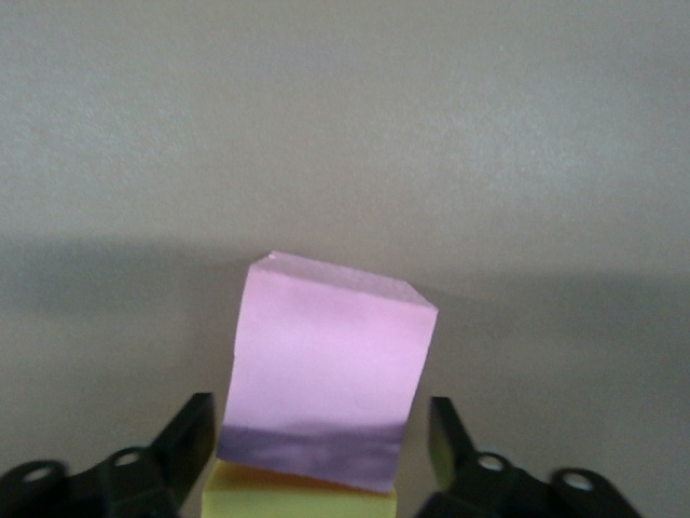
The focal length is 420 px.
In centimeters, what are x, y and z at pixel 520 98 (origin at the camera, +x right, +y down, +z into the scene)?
(7.3, -7.0, 17.7)

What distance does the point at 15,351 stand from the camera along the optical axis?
180 mm

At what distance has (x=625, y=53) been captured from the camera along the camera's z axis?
17.7 centimetres

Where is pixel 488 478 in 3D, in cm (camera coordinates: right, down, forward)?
(3.5, 5.3, 10.2)

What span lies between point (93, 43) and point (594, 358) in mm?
255

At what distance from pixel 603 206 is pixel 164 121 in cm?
19.2

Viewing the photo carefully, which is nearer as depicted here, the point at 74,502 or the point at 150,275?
the point at 74,502

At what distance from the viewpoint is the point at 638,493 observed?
20.0 cm

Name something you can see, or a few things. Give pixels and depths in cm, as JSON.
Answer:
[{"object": "yellow block", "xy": [303, 499], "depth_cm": 13.2}]

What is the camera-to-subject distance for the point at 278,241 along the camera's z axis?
179mm

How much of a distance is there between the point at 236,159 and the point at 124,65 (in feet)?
0.191

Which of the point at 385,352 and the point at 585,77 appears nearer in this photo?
the point at 385,352

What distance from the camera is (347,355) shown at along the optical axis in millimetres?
128

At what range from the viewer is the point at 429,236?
18.2 centimetres

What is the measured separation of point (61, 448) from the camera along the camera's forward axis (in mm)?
185

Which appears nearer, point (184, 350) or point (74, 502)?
point (74, 502)

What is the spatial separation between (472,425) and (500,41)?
169 millimetres

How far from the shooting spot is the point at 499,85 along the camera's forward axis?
6.94 inches
